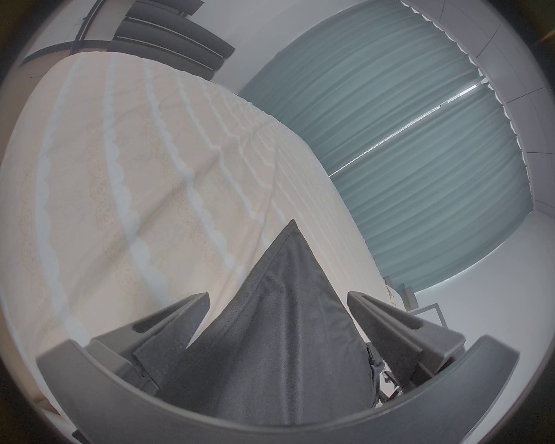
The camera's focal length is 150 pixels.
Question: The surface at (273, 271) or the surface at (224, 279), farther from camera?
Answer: I think the surface at (273, 271).

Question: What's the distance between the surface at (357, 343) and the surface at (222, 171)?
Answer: It comes to 456 mm.

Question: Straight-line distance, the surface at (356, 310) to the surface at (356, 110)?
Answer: Just about 1819 mm.

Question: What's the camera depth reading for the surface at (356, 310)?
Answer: Around 78 mm.

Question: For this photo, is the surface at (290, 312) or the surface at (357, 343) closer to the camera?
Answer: Should be the surface at (290, 312).

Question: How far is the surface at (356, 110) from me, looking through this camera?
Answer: Estimated at 1203 mm.

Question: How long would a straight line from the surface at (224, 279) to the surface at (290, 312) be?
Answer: I get 99 mm.

